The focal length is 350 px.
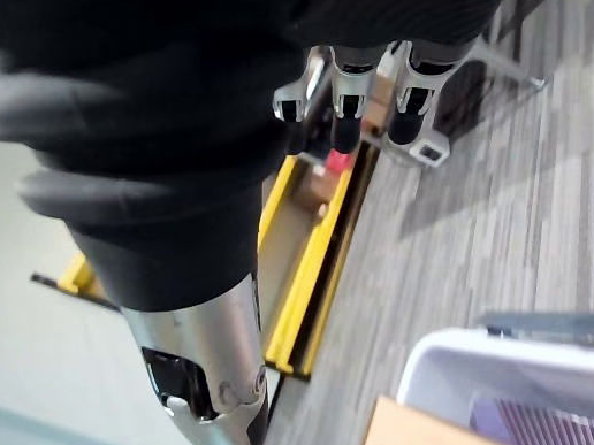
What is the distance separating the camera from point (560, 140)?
40.99 inches

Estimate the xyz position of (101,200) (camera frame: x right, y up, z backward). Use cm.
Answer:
(-3.6, 0.4, -6.3)

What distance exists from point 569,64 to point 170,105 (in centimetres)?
146.6

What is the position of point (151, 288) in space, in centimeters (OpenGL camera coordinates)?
(-3.3, -1.5, -7.8)

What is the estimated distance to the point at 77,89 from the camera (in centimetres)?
4.9

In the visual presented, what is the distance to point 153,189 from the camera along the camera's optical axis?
0.07 m

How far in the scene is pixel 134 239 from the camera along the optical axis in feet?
0.23

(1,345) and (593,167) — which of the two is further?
(1,345)

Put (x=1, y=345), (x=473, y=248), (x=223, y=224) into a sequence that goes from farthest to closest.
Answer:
(x=1, y=345) > (x=473, y=248) > (x=223, y=224)

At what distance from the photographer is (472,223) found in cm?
127.7

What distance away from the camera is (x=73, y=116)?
0.167 ft

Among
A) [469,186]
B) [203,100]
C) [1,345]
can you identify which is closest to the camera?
[203,100]

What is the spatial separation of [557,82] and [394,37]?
142.2cm

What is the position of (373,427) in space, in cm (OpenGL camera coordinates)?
(7.4, -20.0, -34.1)

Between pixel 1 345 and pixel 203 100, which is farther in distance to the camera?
pixel 1 345

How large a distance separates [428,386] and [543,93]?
120.6cm

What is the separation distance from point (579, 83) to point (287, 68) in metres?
1.36

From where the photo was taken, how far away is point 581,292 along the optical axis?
31.39 inches

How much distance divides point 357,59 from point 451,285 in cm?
128.2

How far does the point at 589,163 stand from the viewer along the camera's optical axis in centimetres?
91.3

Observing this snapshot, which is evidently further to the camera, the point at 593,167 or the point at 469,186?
the point at 469,186

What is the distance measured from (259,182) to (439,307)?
1.33 metres

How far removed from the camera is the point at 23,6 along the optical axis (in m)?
0.04
